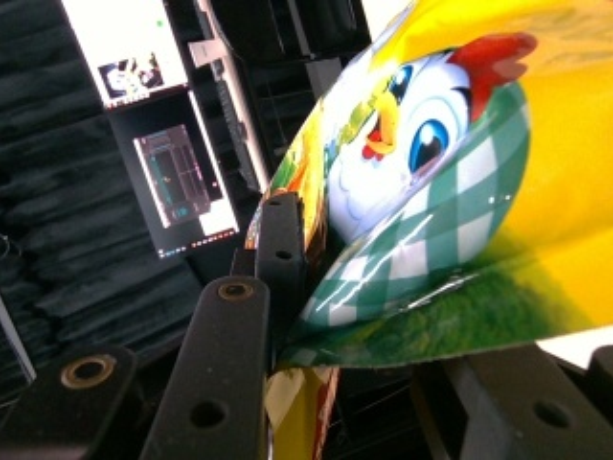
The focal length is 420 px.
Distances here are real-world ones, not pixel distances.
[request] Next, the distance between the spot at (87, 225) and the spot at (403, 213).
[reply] Approx. 7 feet
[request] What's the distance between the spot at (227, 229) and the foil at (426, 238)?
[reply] Approx. 5 feet
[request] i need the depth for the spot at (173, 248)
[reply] Approx. 6 feet
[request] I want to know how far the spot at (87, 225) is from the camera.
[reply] Approx. 6 feet
